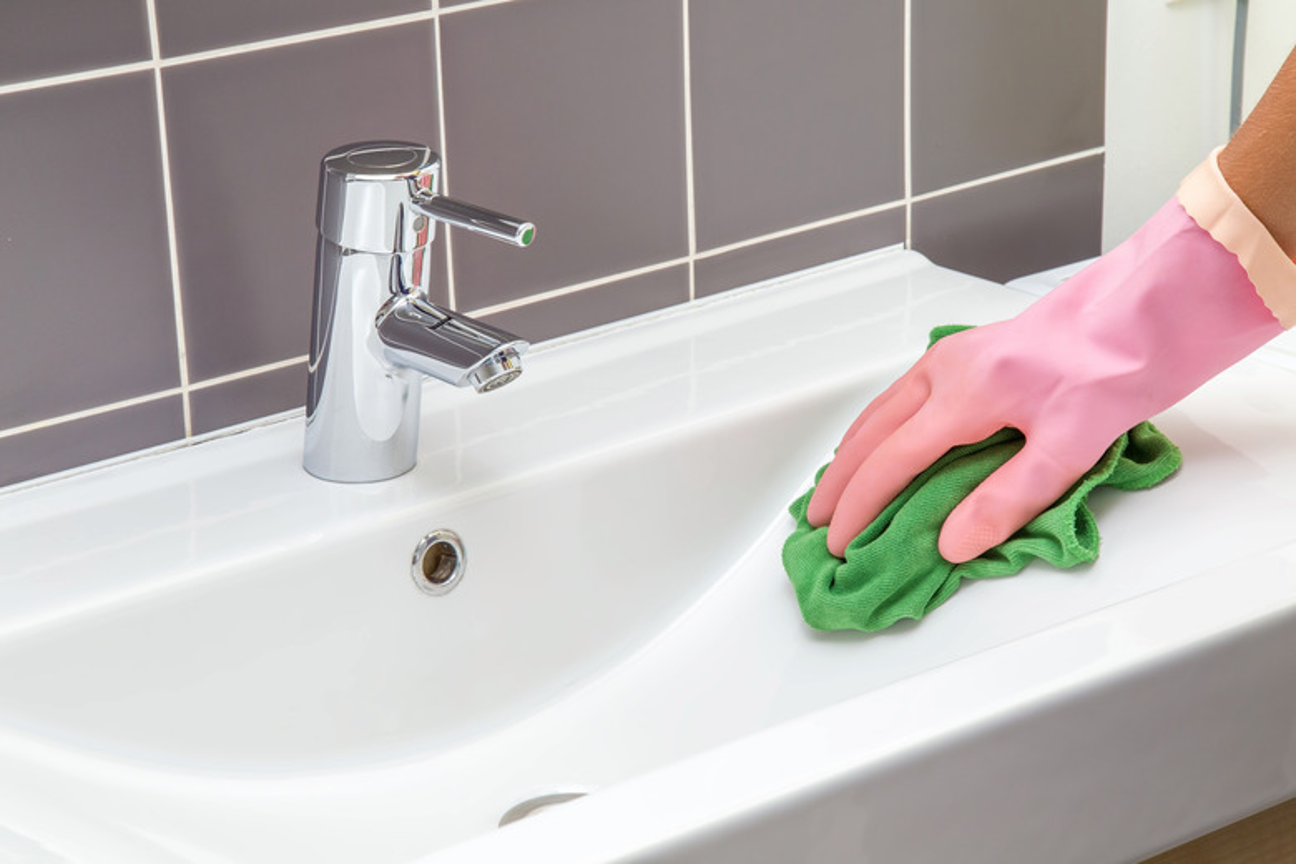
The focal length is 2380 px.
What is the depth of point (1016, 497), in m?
1.081
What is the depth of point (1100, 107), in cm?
144.8
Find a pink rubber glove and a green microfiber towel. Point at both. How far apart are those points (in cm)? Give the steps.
Pink rubber glove: pixel (1067, 369), depth ≈ 108.1 cm
Green microfiber towel: pixel (919, 515), depth ≈ 109.4 cm
Offset in the image plane ≈ 9.4 cm
Depth offset = 109.4 - 108.1 = 1.3 cm
Distance = √(offset in the image plane² + depth offset²) = √(9.4² + 1.3²) = 9.5 cm
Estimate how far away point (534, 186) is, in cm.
123.5
